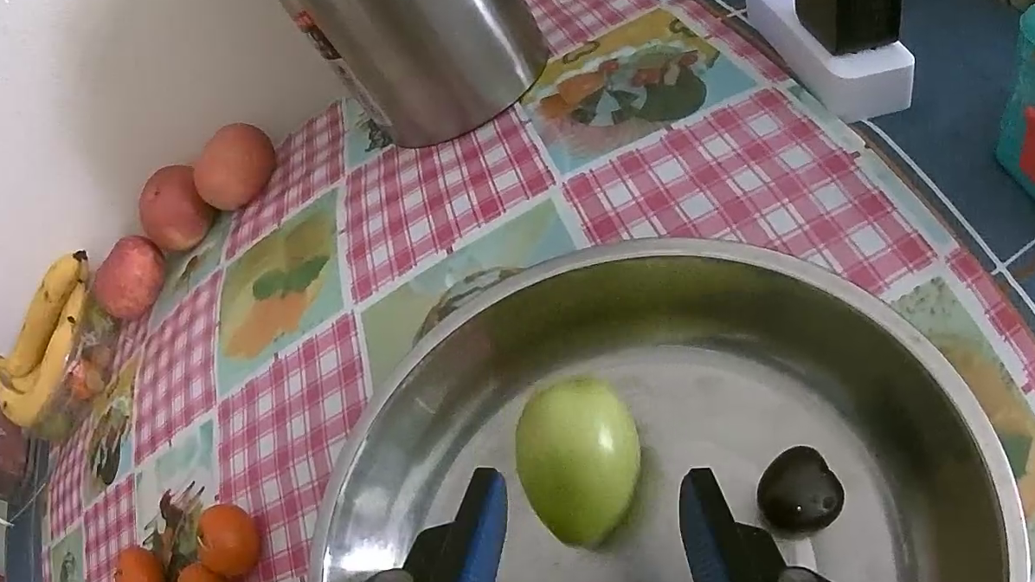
On the screen, to get to the white power strip, which vertical direction does the round steel tray near 736,355 need to take?
Options: up | down

up

To bring the green fruit near 578,437 to the round steel tray near 736,355, is the motion to the right or to the left in the image?
Options: left | right

right

Going by the photo, to move the white power strip to where the green fruit near 578,437 is, would you go right or left?
Options: right | left

left

